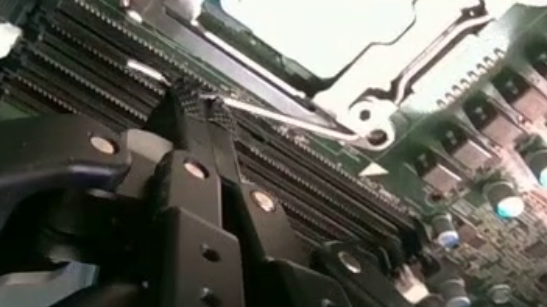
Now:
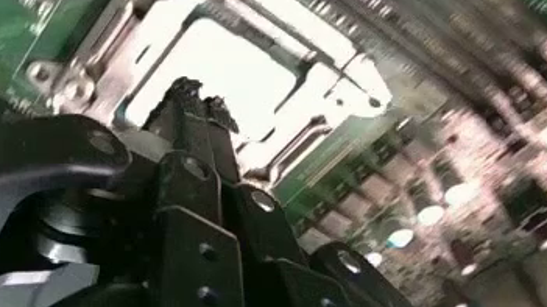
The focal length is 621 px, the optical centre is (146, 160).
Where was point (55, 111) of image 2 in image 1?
[123, 1]
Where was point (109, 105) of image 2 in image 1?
out of view
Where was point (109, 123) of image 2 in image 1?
[195, 17]
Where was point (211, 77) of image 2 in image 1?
out of view
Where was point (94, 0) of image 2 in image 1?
out of view
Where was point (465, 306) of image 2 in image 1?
out of view
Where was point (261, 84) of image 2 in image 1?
out of view
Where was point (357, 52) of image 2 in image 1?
out of view
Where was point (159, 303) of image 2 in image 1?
on the gripper
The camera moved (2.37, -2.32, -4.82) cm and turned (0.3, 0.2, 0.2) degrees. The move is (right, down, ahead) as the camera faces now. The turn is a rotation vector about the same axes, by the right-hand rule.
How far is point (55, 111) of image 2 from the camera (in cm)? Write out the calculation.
In image 1: (123, 1)
Lens distortion: small
Corrected for the turn = (123, 1) rotated by (-0.3, -0.2, -0.2) degrees = (120, 5)
Parallax in y = 5 - 111 = -106 px
Pixels from centre = 5 - 160 = -155 px
Depth = (focal length × move down - pixels from centre × move ahead) / parallax = (621 × (-2.32) - (-155) × (-4.82)) / (-106) = (-1440.72 - 747.1) / (-106) = -2187.82 / (-106) = 20.6 cm
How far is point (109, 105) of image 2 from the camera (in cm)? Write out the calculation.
In image 1: out of view, so can't triangulate
Estimated depth ≈ 20.1 cm
